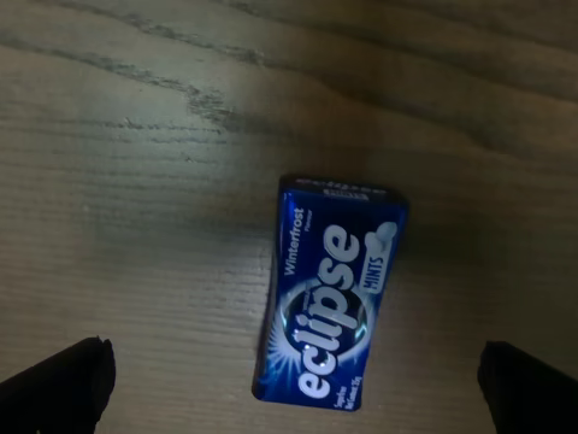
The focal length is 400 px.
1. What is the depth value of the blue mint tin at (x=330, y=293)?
117 mm
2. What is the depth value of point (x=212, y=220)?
138 mm
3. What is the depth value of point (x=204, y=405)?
160 mm
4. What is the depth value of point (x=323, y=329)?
121 mm
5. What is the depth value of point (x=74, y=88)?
127 mm
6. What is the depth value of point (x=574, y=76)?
120 mm
